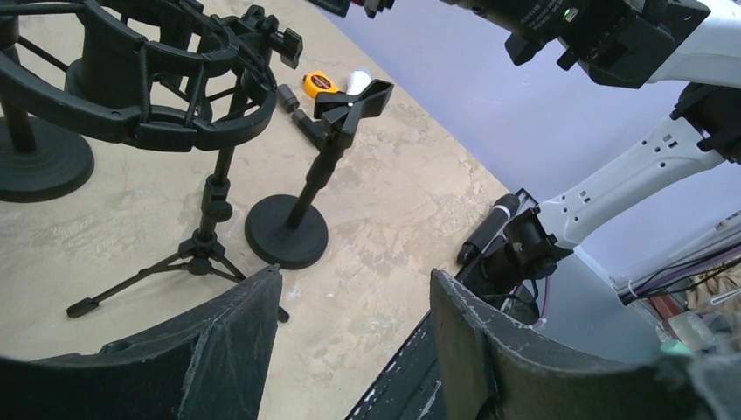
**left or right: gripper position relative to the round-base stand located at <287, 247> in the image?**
Right

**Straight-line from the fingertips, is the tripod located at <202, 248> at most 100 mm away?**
Nope

